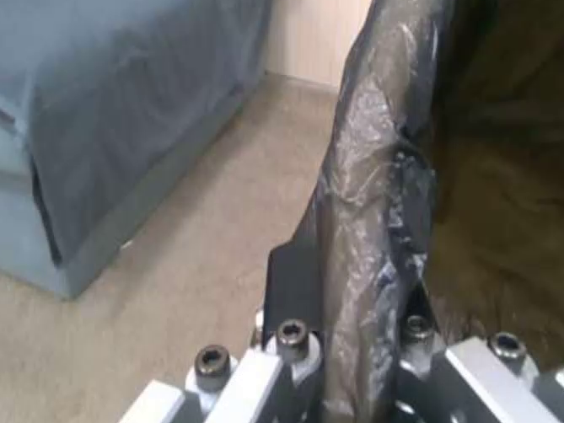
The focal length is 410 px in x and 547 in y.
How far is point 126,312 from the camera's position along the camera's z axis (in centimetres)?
63.6

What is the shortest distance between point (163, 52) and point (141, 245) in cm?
25.1

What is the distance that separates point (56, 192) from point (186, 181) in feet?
1.276

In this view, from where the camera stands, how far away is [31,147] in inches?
17.31

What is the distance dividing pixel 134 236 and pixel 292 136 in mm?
433

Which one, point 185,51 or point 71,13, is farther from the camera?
point 185,51

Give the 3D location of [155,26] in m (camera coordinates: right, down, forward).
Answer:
(-0.186, -0.204, 0.623)

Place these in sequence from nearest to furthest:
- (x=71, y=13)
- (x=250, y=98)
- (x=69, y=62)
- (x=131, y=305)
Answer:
(x=69, y=62) < (x=71, y=13) < (x=131, y=305) < (x=250, y=98)

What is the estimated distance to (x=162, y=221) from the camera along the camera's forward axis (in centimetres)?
77.8

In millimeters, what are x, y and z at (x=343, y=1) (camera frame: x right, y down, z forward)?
(162, -411, 1091)

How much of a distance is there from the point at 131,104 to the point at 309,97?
0.655 metres

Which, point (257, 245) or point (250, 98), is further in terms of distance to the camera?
point (250, 98)

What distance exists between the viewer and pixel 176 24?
2.195 feet

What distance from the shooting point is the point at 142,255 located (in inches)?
28.22

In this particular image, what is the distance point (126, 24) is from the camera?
580mm

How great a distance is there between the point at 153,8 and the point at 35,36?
181 millimetres

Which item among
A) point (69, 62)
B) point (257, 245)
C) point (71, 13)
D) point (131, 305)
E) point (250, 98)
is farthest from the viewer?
point (250, 98)

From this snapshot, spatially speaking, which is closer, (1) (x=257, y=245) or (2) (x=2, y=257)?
(2) (x=2, y=257)

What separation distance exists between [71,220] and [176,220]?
279 mm

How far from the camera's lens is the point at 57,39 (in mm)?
503

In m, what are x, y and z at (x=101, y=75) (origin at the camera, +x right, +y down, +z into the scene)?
(-0.224, -0.127, 0.526)

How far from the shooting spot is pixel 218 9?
78.0 centimetres

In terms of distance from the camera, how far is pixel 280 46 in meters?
1.202
